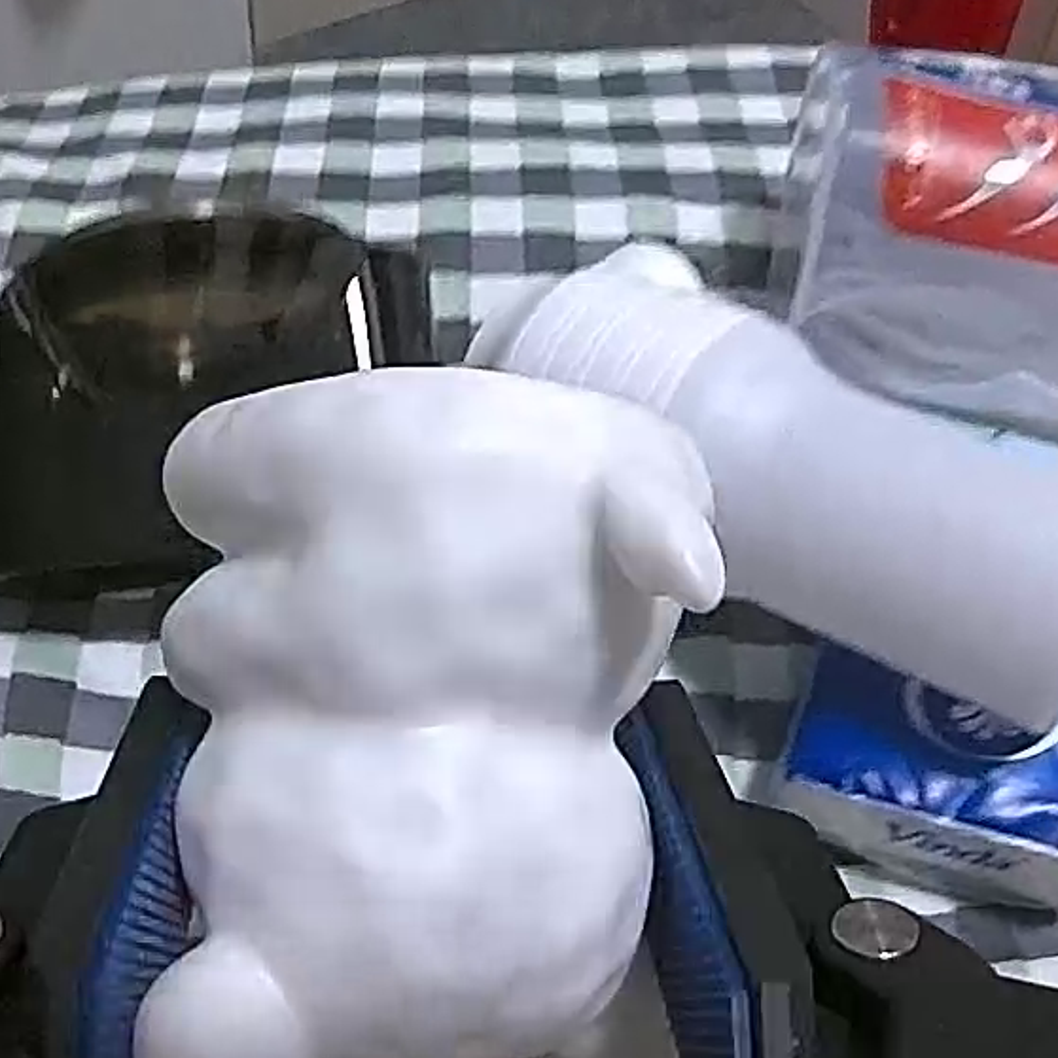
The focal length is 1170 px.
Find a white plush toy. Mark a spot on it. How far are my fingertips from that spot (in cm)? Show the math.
Where the fingertips would meet: at (406, 724), depth ≈ 13.1 cm
White plush toy: at (417, 644), depth ≈ 8.5 cm
Forward = object depth - fingertip depth = 8.5 - 13.1 = -4.6 cm
Right of the fingertips ≈ 0.1 cm
Down from the fingertips ≈ -1.8 cm
Distance = sqrt(forward^2 + right^2 + down^2) = sqrt((-4.6)^2 + 0.1^2 + (-1.8)^2) = 4.9 cm
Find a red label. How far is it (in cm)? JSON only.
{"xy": [1038, 182], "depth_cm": 15.7}
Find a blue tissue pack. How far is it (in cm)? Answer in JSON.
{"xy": [952, 797], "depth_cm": 13.6}
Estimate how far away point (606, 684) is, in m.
0.089
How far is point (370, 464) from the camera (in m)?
0.086
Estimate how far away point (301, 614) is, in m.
0.087
